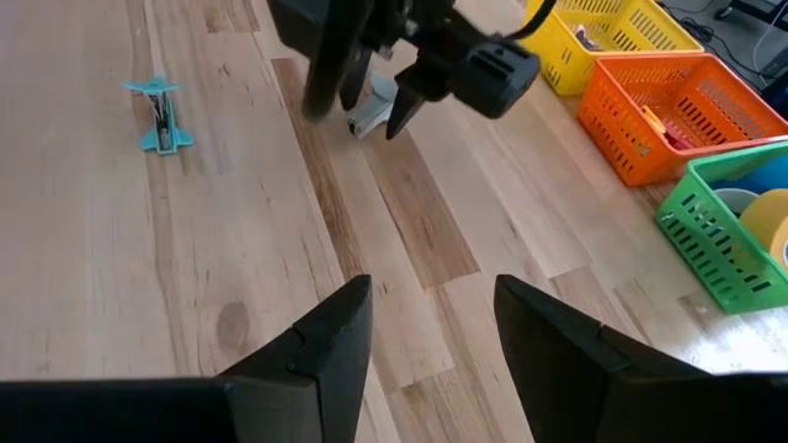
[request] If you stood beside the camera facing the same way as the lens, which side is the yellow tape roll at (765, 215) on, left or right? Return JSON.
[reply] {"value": "right"}
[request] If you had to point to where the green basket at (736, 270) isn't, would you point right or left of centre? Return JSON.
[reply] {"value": "left"}
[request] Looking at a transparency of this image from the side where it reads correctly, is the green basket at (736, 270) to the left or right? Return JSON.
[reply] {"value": "right"}
